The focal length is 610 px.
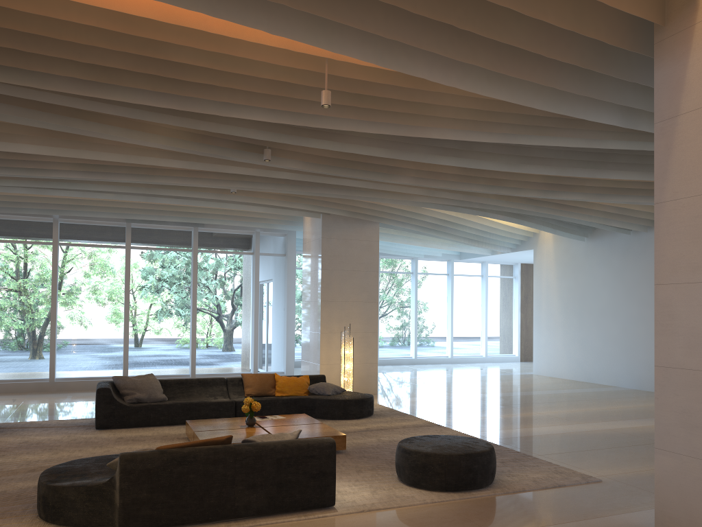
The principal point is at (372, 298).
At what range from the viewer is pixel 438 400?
1159cm

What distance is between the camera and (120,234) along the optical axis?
13.0 meters

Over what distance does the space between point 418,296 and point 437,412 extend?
10.3 meters

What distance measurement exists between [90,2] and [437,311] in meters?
16.7

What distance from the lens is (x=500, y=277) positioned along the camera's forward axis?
70.5 ft

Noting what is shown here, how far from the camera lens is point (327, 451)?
498 cm

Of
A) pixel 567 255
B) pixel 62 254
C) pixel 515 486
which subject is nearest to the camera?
pixel 515 486

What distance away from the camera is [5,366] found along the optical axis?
1211cm

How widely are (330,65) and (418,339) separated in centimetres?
1512

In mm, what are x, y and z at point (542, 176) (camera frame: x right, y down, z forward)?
(2608, -1873, 9297)

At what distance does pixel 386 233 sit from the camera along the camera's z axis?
1545 cm

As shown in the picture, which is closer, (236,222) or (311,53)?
(311,53)

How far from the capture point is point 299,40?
4.20 meters

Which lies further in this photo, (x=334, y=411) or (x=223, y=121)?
(x=334, y=411)

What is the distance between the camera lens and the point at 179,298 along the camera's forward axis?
13469 mm

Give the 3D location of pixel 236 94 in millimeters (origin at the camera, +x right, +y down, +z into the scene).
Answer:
(-1269, -1916, 5707)

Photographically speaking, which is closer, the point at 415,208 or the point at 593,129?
the point at 593,129

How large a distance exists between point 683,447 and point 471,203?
22.1 feet

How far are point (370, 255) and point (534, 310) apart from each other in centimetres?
660

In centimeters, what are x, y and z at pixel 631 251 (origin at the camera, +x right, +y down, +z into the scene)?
(594, -108, 1390)

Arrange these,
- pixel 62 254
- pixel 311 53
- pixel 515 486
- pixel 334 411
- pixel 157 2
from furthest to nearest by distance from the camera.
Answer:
pixel 62 254, pixel 334 411, pixel 515 486, pixel 311 53, pixel 157 2

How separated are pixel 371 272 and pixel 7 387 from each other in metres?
7.52

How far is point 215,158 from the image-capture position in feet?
26.4
